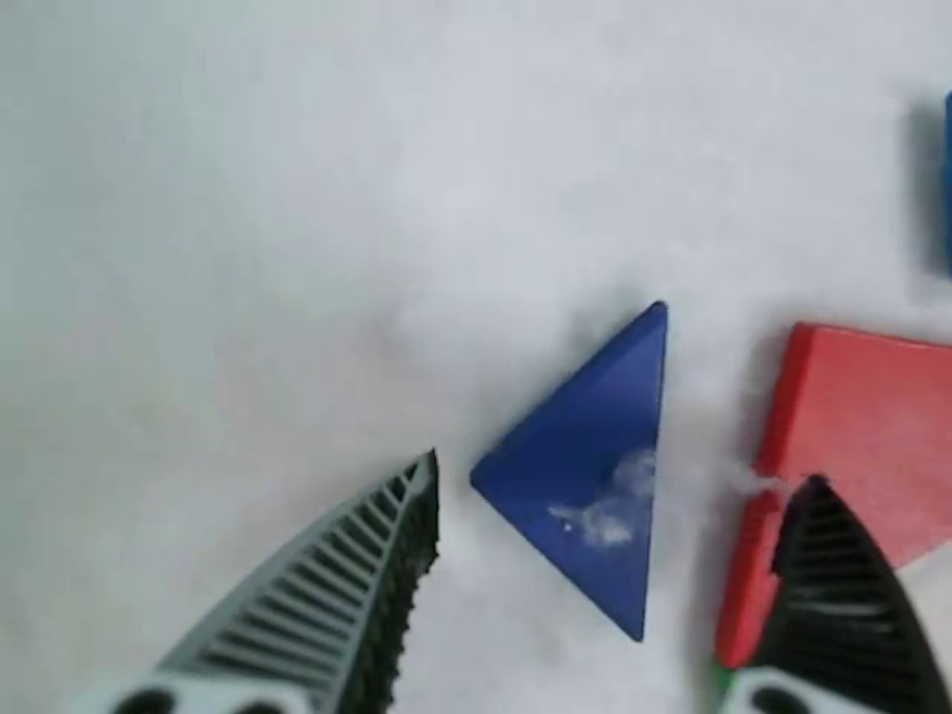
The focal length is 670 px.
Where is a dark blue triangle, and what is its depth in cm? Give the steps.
Location: (570, 476)
Edge pixels: (482, 458), (654, 471)
Span in the image = sqrt((654 - 482)**2 + (471 - 458)**2) = 172 px
Real span ~ 3.2 cm
Distance = focal length * real span / span in the image = 670 * 3.2 / 172 = 12.5 cm
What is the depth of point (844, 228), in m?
0.12
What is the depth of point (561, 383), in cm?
12.5
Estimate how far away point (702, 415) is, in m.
0.13
